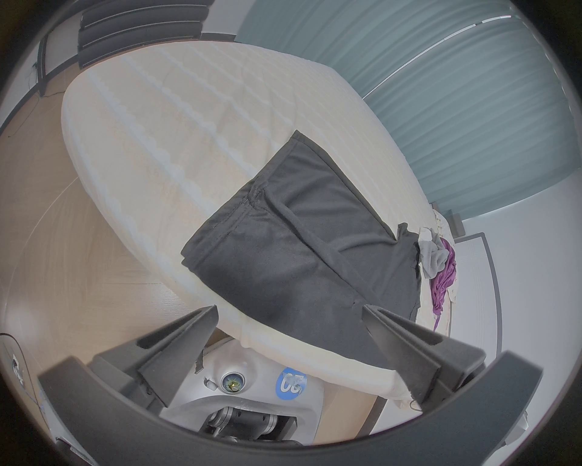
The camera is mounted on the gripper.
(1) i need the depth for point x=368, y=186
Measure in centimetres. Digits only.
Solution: 39.3
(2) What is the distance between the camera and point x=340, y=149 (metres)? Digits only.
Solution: 0.361
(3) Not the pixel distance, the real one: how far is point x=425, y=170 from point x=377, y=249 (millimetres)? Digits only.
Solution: 1655
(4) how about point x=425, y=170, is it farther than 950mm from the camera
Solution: yes
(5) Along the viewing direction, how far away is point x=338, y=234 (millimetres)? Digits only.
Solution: 258
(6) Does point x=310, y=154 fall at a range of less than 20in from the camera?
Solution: yes
